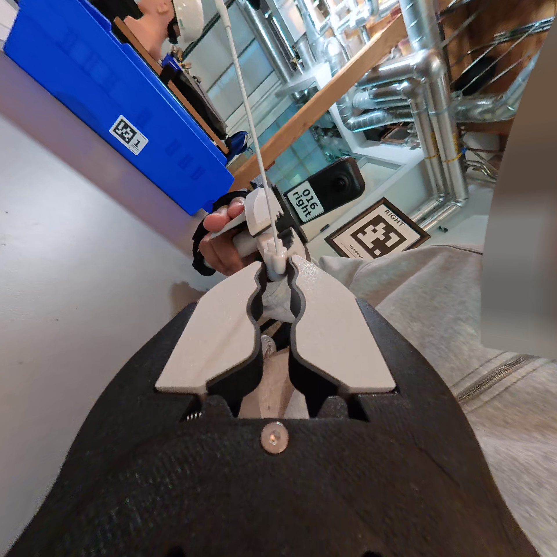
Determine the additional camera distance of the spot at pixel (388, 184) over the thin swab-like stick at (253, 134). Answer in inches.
112.8
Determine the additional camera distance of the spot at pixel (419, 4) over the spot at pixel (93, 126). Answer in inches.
61.4
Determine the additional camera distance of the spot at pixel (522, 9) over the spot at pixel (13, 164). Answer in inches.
71.1
